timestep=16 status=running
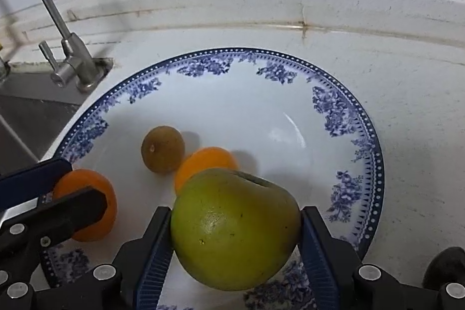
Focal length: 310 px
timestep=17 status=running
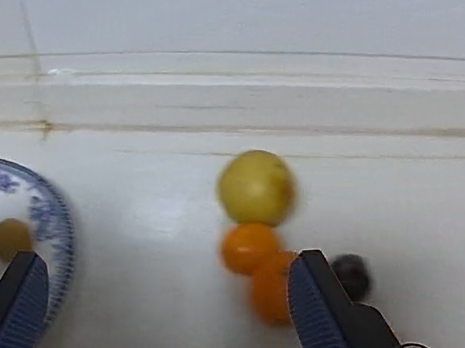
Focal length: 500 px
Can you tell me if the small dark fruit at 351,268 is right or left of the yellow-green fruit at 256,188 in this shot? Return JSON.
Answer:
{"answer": "right"}
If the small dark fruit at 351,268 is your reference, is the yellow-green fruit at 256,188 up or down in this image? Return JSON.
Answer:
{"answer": "up"}
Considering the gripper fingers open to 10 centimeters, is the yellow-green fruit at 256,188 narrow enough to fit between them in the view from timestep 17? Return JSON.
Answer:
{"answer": true}
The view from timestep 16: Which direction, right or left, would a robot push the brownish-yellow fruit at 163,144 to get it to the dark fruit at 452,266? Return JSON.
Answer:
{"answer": "right"}
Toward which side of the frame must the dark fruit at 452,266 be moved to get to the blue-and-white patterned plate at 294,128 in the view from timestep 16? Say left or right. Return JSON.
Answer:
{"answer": "left"}
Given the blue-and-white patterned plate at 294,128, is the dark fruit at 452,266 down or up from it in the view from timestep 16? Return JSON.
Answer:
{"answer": "down"}
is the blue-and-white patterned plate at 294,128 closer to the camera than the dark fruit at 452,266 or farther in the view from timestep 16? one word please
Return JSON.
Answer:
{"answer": "farther"}
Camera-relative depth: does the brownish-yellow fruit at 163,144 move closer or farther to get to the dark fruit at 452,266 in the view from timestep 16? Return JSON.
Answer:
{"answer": "closer"}
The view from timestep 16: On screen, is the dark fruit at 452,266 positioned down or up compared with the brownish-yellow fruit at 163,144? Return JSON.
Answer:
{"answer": "down"}
